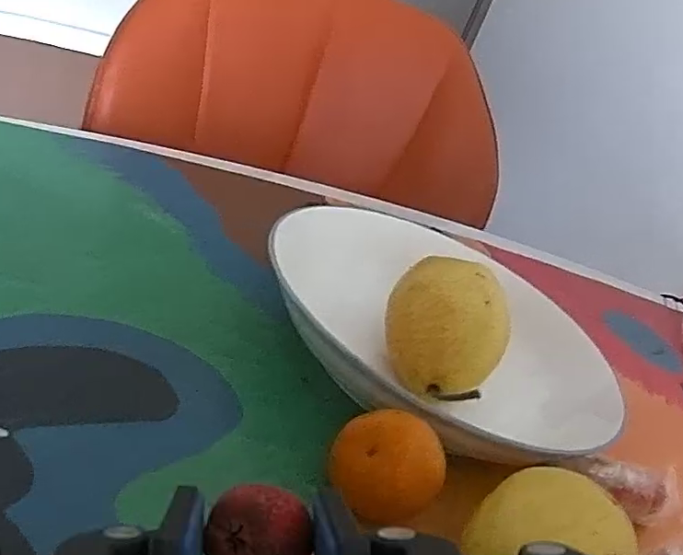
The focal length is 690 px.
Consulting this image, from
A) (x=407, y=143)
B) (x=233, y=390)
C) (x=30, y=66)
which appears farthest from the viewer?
(x=30, y=66)

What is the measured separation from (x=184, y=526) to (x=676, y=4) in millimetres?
1528

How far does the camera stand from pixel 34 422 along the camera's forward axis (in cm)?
21.6

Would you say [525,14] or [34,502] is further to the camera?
[525,14]

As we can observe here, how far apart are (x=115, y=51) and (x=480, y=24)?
1596 millimetres

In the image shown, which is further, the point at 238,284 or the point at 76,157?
the point at 76,157

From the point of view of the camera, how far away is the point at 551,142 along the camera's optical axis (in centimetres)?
159.4

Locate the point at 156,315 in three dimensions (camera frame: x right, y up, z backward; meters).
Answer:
(-0.084, -0.017, -0.303)

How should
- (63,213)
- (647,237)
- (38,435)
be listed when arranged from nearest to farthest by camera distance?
(38,435) < (63,213) < (647,237)

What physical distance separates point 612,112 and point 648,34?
20.2 centimetres

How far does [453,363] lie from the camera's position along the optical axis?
0.298m

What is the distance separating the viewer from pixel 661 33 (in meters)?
1.304

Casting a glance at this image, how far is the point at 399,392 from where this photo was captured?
25.5 cm

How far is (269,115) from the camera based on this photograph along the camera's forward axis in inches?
29.90

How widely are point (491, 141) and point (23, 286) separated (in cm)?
62.9

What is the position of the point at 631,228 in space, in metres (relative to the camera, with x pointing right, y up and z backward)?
(0.596, 0.108, -1.312)

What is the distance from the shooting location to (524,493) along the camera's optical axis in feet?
0.672

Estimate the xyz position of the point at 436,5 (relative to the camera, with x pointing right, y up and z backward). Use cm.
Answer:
(29.7, 80.9, -191.8)

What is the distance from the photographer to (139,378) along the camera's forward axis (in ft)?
0.853

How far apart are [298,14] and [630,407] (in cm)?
55.4

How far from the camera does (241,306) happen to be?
0.340 m

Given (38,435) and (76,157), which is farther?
(76,157)

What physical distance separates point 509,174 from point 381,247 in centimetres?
139.6
